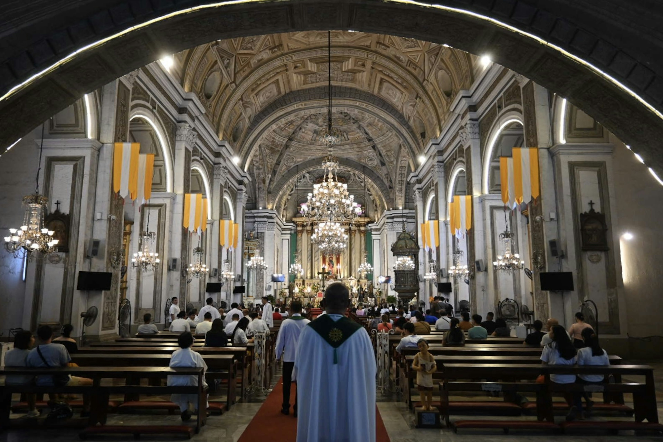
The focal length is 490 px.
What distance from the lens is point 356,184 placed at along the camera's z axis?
35.9 m

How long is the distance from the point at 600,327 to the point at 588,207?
232 cm

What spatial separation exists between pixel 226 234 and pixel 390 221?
529 inches

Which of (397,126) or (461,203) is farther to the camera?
(397,126)

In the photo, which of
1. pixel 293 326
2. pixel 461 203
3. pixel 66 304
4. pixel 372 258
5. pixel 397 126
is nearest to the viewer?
pixel 293 326

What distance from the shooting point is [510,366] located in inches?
206

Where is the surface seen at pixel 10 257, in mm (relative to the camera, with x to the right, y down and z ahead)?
(-6399, 730, 9773)

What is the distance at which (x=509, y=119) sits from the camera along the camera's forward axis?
1199 centimetres

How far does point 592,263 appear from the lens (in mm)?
9469

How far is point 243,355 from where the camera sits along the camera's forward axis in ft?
21.6

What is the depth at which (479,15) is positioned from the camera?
5.77 m

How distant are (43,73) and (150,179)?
525cm

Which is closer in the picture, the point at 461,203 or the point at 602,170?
the point at 602,170

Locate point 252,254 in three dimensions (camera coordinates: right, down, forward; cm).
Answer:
(-467, 198, 2900)

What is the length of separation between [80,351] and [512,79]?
34.0ft

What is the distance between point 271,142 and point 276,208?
19.3 feet

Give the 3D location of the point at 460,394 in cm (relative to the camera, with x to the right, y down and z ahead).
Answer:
(188, 254, 716)

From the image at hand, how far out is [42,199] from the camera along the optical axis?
26.2 ft

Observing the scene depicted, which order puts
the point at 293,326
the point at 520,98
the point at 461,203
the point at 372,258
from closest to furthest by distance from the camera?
the point at 293,326 < the point at 520,98 < the point at 461,203 < the point at 372,258

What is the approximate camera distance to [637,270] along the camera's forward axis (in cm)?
1083

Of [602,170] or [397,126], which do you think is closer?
[602,170]

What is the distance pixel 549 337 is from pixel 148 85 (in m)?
10.6

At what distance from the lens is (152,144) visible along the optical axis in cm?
1387
